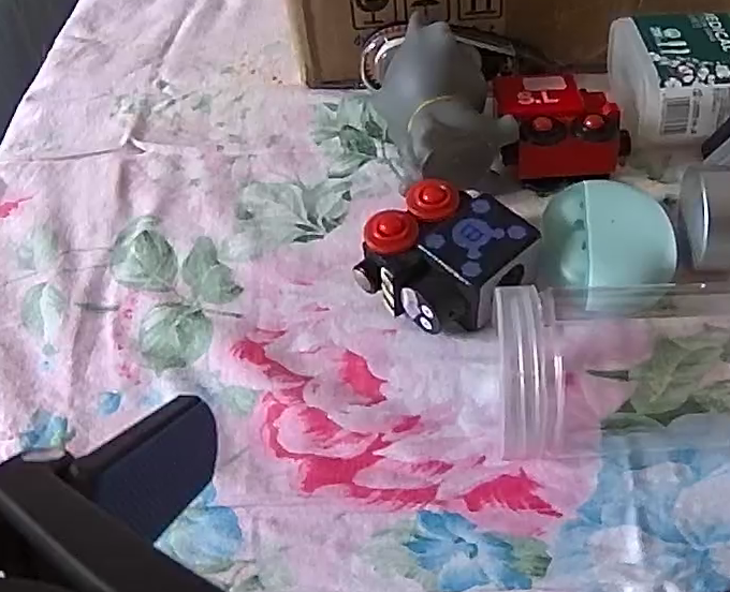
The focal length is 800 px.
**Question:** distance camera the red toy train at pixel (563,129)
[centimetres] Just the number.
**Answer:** 31

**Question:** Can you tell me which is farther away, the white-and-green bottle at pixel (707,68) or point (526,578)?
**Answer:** white-and-green bottle at pixel (707,68)

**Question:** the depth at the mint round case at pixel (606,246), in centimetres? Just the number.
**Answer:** 27

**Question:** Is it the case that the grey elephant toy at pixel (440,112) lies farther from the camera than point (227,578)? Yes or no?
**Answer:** Yes.

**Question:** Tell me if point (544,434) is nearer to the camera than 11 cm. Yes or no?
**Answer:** No.

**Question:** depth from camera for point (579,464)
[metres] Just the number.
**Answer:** 0.24

